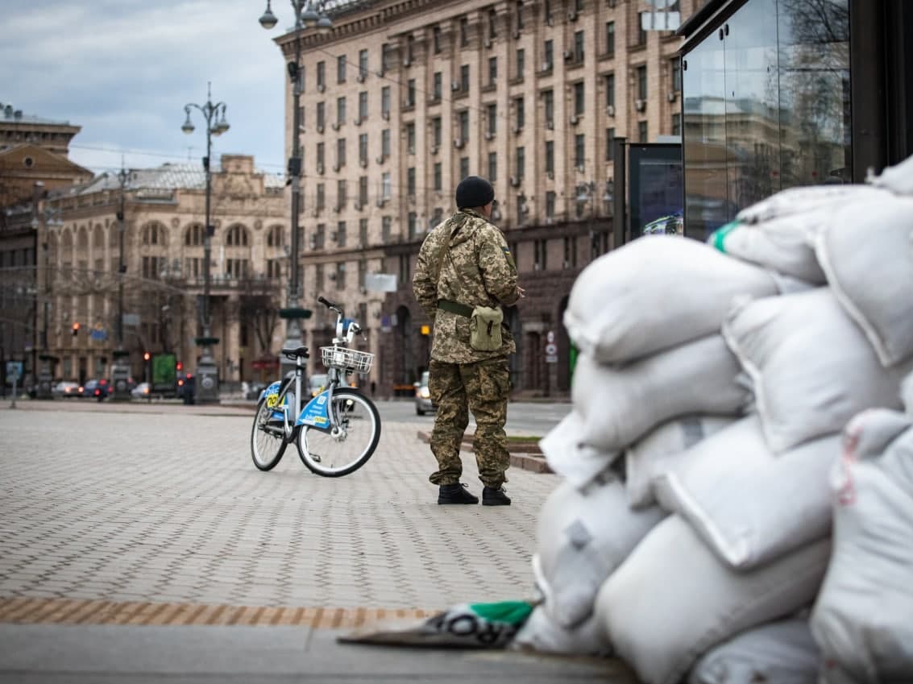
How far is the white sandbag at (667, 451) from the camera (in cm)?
398.6
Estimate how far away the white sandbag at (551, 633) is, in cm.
410.9
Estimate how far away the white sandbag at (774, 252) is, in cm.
394.3
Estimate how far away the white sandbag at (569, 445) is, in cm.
421.9
